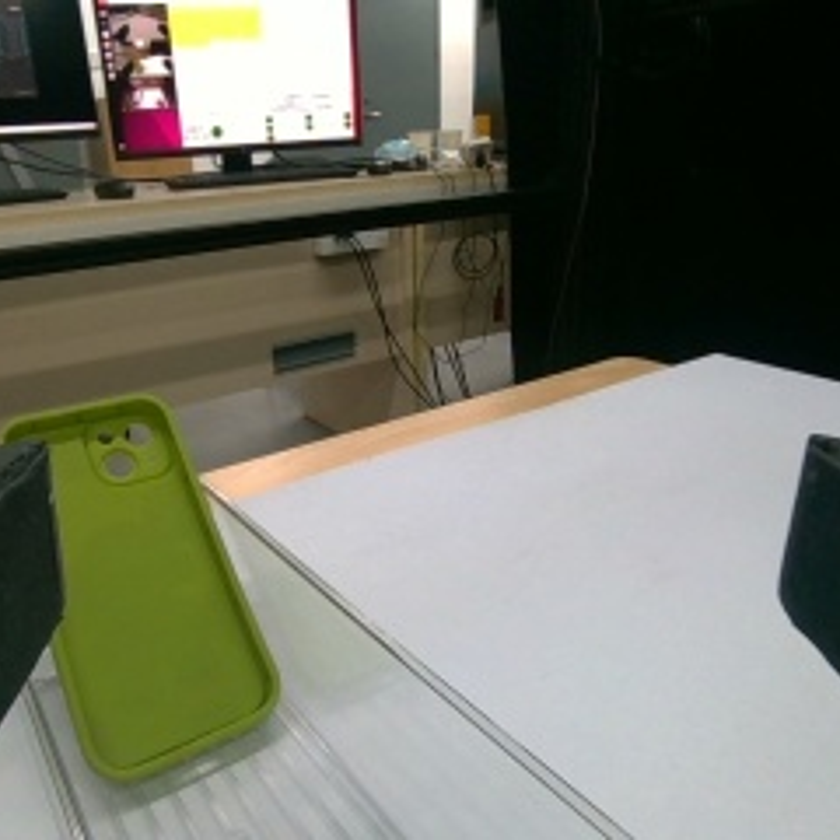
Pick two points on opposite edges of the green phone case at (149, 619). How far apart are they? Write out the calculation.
Actual span: about 15.2 cm
Edges: (79, 409), (194, 754)
Span in the image = sqrt((194 - 79)^2 + (754 - 409)^2) = 364 px
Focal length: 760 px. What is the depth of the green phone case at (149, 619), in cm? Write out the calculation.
Depth = focal length * actual span / span in the image = 760 * 15.2 / 364 = 31.7 cm
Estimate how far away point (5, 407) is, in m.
1.420
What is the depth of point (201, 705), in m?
0.288
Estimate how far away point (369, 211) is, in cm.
130.1
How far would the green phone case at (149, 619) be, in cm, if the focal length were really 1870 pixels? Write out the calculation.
Depth = focal length * actual span / span in the image = 1870 * 15.2 / 364 = 78.1 cm
